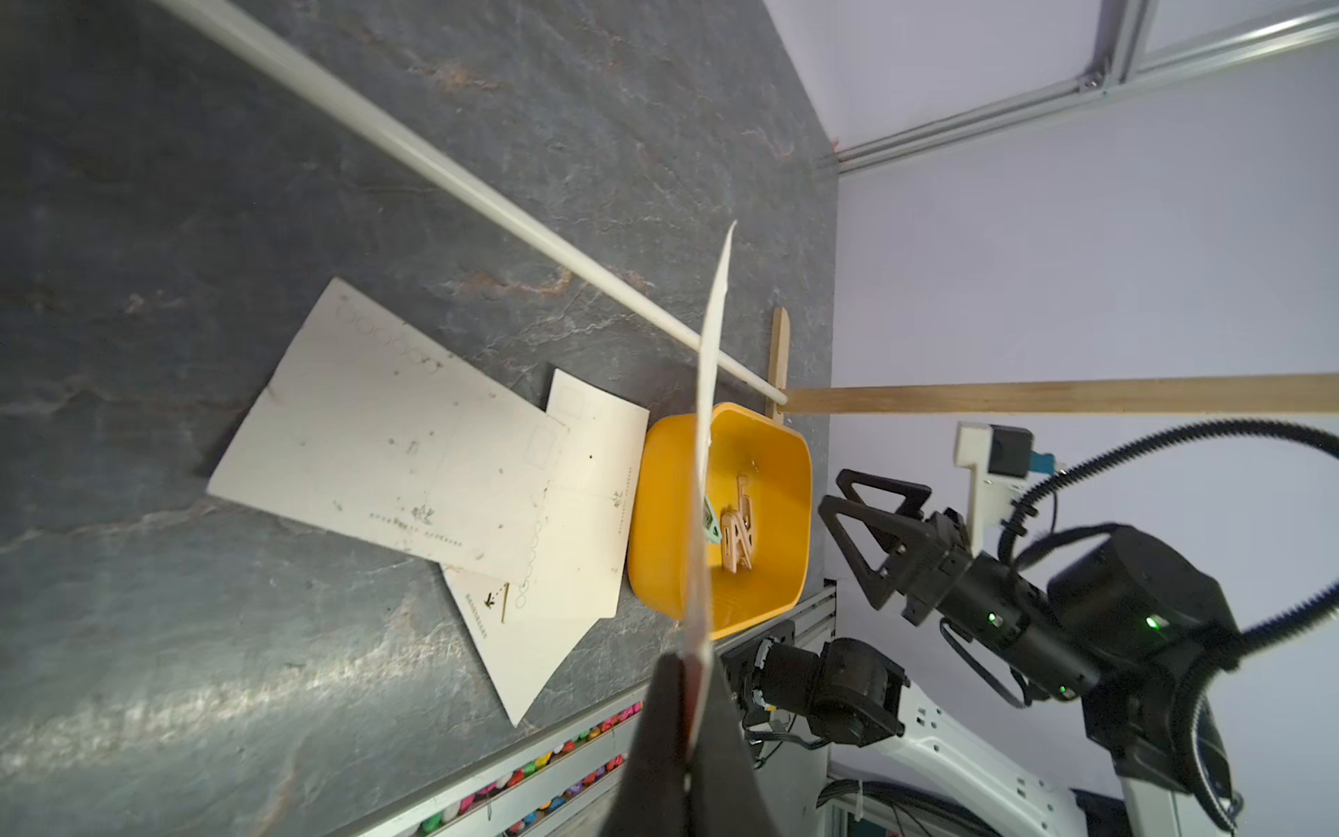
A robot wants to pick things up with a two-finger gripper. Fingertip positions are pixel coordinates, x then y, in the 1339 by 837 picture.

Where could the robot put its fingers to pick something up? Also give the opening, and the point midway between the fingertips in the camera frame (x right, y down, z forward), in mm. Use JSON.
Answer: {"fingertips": [[586, 315], [596, 255]], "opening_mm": 41, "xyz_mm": [-57, -82, 323]}

